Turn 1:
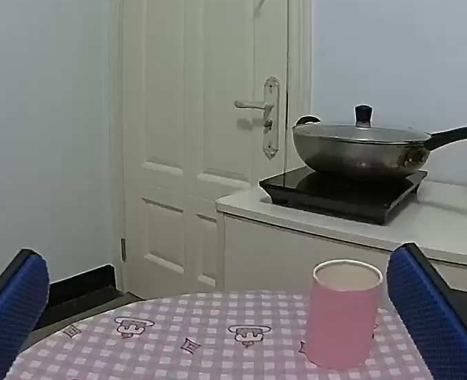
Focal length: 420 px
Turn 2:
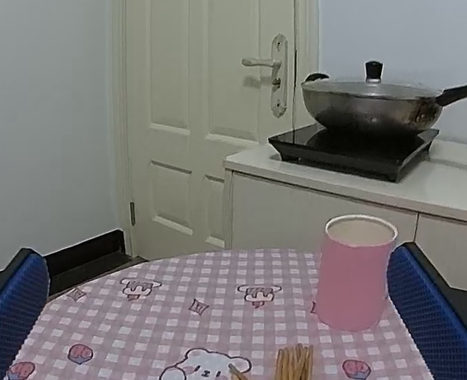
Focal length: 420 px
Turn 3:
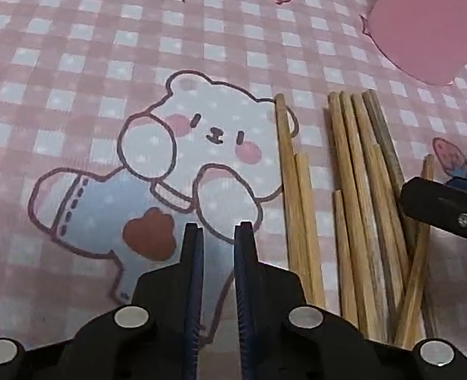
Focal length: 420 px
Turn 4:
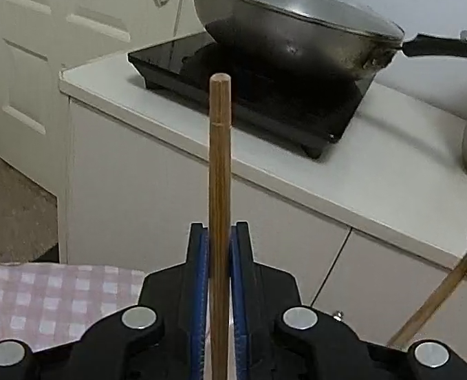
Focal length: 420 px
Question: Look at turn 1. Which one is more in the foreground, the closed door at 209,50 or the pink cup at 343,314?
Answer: the pink cup

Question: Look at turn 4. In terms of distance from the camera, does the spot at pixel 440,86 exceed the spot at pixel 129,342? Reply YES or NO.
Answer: YES

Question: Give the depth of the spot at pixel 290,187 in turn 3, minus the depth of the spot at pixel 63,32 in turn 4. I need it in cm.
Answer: -91.6 centimetres

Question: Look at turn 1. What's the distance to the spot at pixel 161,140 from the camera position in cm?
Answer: 165.4 centimetres

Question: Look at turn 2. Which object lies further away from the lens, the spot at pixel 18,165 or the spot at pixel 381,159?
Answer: the spot at pixel 18,165

